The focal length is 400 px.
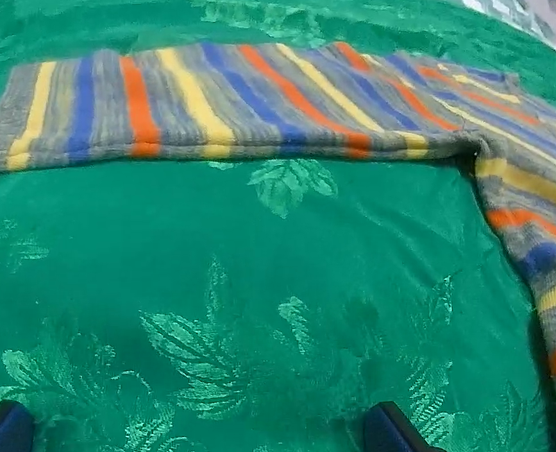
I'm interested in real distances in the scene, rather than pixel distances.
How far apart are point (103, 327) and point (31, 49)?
0.276 meters

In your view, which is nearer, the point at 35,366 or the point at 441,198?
the point at 35,366

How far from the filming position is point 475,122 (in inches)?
9.07

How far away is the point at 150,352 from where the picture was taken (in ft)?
0.322

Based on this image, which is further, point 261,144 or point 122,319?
point 261,144

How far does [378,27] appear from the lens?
1.270 ft

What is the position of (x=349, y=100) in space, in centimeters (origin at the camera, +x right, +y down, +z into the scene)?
(4.1, -6.9, 20.6)

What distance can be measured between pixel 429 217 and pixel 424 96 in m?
0.120

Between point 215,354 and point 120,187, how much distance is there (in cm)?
7.6

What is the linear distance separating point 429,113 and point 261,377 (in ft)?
0.609

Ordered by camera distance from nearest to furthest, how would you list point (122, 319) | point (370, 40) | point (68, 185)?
point (122, 319) → point (68, 185) → point (370, 40)

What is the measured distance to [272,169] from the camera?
159 millimetres

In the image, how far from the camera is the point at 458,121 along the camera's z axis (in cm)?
22.1

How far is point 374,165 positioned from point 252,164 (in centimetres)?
5.6

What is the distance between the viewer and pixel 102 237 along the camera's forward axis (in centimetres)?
12.2

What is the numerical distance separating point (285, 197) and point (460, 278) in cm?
7.4

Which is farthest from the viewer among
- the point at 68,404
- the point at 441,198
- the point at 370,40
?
the point at 370,40

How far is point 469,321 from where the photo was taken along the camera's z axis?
0.127 m

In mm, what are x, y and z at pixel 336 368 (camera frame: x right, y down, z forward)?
(18, 39, 106)

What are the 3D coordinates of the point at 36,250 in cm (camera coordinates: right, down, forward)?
(-8.0, 0.6, 11.4)

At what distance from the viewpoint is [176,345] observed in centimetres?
10.1

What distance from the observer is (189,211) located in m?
0.137

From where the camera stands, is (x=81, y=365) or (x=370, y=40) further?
(x=370, y=40)
